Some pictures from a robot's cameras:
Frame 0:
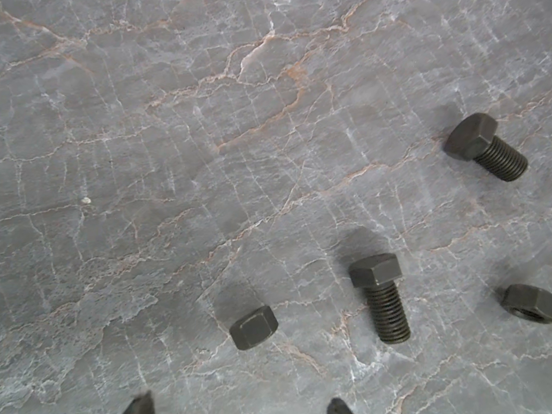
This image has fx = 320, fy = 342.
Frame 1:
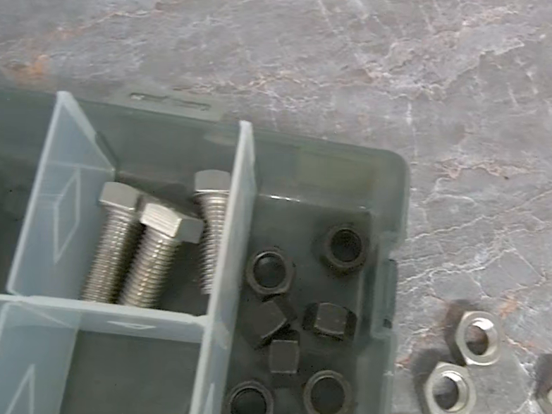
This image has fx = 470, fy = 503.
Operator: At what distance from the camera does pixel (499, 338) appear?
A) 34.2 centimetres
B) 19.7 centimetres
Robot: B)
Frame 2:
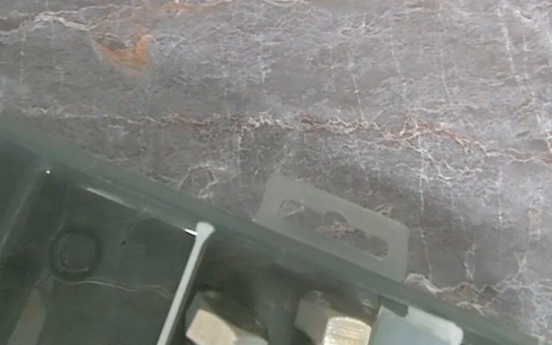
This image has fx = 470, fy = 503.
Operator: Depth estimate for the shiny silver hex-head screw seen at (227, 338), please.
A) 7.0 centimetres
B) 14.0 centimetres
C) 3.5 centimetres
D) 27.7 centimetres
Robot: B)
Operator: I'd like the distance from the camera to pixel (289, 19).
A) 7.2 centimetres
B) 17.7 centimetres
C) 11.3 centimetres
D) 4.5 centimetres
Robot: B)
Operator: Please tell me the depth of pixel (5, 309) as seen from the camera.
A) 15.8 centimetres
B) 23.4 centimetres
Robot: A)
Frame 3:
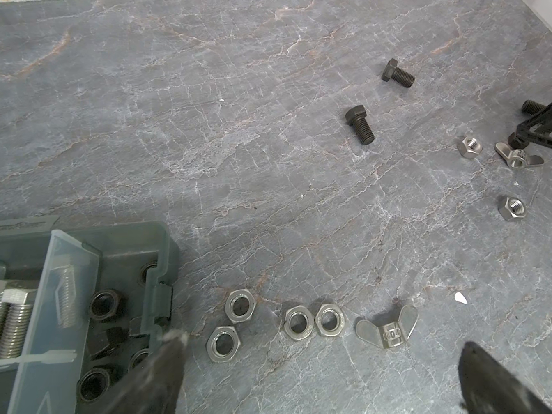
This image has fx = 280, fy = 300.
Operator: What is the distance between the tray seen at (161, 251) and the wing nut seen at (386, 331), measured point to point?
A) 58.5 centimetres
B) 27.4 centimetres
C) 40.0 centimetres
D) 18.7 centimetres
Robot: D)
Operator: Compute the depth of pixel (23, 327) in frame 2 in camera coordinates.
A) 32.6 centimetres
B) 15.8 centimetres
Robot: B)
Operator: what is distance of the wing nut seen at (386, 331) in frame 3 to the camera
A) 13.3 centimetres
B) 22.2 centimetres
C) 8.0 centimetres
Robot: B)
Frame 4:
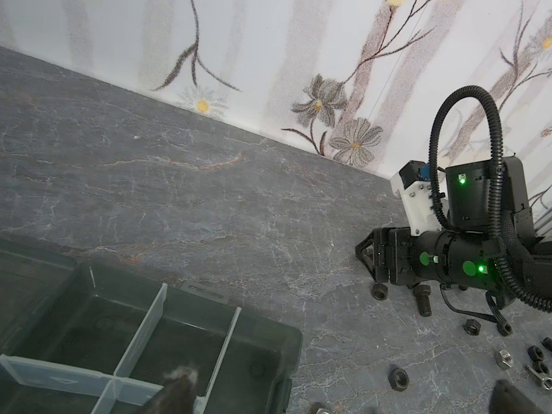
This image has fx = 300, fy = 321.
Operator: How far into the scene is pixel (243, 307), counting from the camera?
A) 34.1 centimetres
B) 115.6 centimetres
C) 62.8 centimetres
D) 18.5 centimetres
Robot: A)
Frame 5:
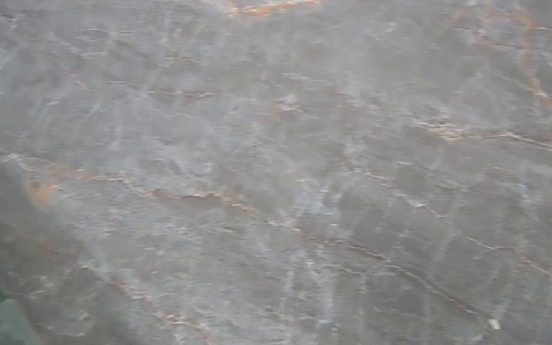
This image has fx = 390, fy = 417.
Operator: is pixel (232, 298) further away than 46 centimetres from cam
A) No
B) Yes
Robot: A)
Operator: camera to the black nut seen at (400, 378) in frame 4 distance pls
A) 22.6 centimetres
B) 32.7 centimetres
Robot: B)
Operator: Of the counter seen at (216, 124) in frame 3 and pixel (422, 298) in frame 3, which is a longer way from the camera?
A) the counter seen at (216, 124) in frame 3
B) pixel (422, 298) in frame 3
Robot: A)
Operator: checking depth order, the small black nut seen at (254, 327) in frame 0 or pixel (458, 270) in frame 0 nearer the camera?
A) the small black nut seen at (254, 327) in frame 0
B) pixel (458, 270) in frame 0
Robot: A)
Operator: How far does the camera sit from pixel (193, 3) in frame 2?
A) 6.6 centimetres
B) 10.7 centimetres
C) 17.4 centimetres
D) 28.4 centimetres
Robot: C)
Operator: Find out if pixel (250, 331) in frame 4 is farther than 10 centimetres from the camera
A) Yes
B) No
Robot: A)
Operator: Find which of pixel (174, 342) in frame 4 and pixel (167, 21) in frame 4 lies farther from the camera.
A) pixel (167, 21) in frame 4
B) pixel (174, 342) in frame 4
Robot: A)
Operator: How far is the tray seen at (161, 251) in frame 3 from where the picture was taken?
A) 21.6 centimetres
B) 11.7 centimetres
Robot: A)
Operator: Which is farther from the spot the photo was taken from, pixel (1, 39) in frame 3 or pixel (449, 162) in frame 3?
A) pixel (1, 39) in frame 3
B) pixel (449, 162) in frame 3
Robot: A)
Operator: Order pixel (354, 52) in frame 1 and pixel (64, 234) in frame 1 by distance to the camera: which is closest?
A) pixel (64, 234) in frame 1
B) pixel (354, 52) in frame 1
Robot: A)
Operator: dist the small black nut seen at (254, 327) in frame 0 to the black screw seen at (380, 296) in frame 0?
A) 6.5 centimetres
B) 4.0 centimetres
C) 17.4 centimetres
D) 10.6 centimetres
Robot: A)
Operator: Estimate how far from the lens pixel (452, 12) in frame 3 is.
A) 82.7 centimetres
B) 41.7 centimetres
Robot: B)
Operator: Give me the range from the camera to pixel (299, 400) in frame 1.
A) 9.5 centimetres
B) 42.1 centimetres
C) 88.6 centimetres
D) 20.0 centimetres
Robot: D)
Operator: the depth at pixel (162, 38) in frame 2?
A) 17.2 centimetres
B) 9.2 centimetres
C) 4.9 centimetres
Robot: A)
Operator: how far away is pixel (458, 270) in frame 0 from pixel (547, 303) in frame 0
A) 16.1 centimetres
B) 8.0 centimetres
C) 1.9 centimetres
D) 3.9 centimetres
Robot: D)
